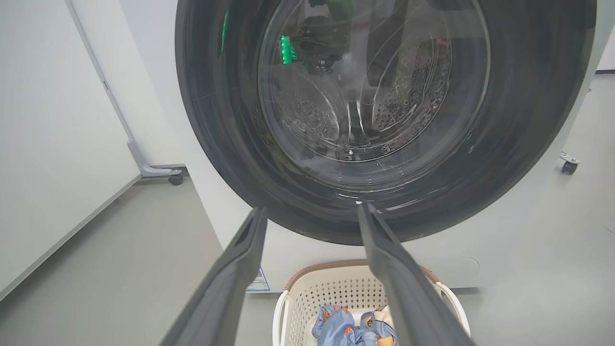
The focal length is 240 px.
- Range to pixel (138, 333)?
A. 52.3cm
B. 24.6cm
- A.
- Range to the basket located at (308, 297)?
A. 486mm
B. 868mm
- A.
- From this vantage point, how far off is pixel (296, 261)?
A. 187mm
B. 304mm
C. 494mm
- C.
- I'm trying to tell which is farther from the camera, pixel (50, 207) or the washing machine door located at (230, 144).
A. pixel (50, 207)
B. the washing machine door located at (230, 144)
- A.
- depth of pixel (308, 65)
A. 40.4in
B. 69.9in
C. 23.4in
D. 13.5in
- D.
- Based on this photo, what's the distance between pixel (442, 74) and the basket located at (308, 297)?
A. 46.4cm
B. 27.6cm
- A.
